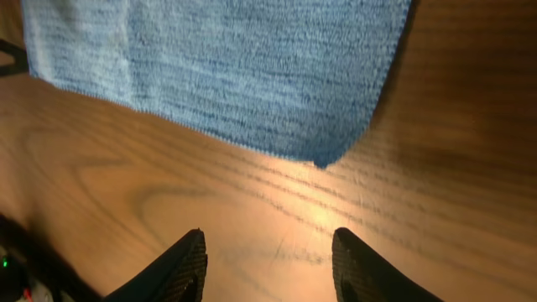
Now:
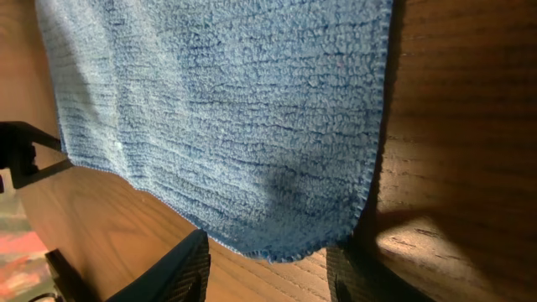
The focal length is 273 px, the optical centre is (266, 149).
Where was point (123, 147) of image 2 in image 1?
[130, 64]
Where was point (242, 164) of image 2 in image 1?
[273, 75]
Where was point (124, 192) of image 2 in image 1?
[111, 121]
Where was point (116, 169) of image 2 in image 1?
[107, 93]
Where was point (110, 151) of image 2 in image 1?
[106, 72]
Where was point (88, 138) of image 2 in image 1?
[72, 61]
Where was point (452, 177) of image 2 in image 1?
[443, 79]
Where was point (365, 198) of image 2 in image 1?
[376, 99]
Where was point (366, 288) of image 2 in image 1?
on the gripper
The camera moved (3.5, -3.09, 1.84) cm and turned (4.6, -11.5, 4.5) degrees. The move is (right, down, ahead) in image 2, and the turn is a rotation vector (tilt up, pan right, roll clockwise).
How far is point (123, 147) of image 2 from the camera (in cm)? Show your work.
Match in image 1: (130, 64)
Lens distortion: small
Corrected for the turn = (130, 64) rotated by (-4.6, 11.5, -4.5) degrees = (190, 101)
Disparity in x = 190 - 123 = 67 px
Pixels from centre = 190 - 266 = -76 px
Depth = (focal length * move right - pixels from centre * move ahead) / disparity = (273 * 3.5 - (-76) * 1.84) / 67 = (955.5 - (-139.84)) / 67 = 1095.34 / 67 = 16.3 cm
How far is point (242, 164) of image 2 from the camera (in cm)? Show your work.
Match in image 1: (273, 75)
Lens distortion: small
Corrected for the turn = (273, 75) rotated by (-4.6, 11.5, -4.5) degrees = (323, 94)
Disparity in x = 323 - 242 = 81 px
Pixels from centre = 323 - 266 = 57 px
Depth = (focal length * move right - pixels from centre * move ahead) / disparity = (273 * 3.5 - 57 * 1.84) / 81 = (955.5 - 104.88) / 81 = 850.62 / 81 = 10.5 cm
